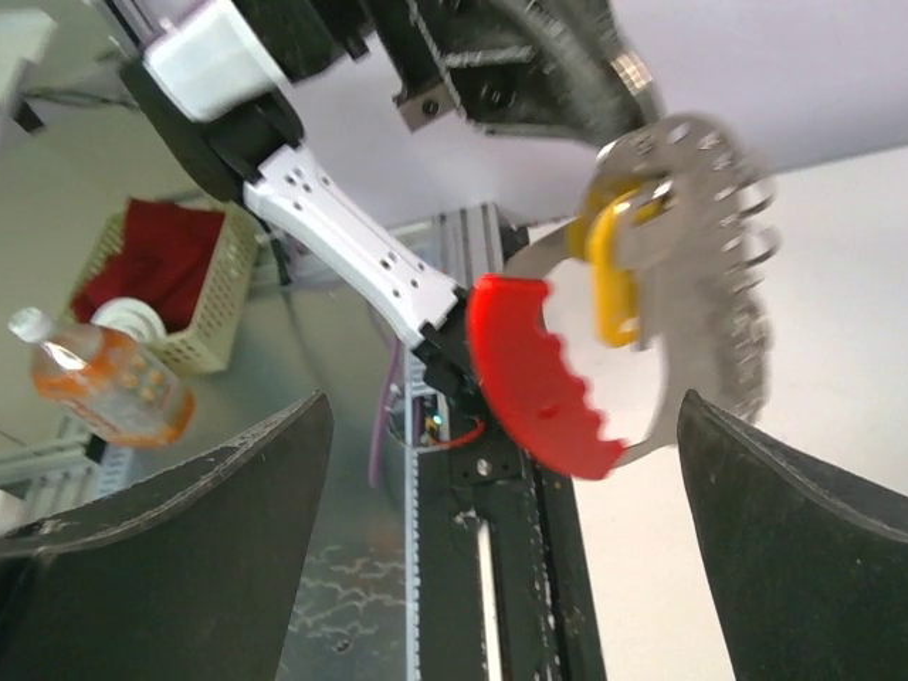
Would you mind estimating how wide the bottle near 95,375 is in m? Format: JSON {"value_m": 0.092}
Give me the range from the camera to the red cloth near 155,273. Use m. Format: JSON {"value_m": 0.815}
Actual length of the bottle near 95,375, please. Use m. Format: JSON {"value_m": 0.197}
